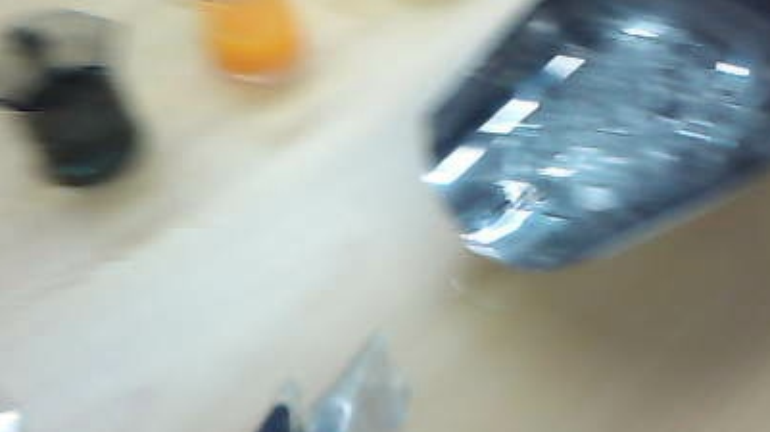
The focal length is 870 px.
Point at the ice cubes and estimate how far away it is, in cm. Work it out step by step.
Position in the image: (619, 108)
Opposite edges: (454, 205), (747, 61)
Apparent span = √((747 - 454)² + (205 - 61)²) = 326 px
Physical span ≈ 12.9 cm
Distance from the camera = focal length × physical span / apparent span = 870 × 12.9 / 326 = 34.4 cm
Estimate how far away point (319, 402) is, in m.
0.33
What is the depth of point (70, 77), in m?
0.40
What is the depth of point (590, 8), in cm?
36.8
